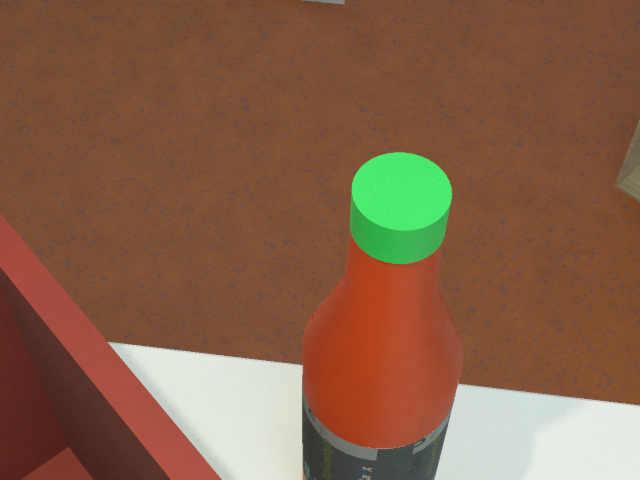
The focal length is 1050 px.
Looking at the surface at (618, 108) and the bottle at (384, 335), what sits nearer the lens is the bottle at (384, 335).
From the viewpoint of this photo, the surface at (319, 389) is 37.7 cm away.
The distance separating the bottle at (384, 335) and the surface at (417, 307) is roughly 1.6 cm.
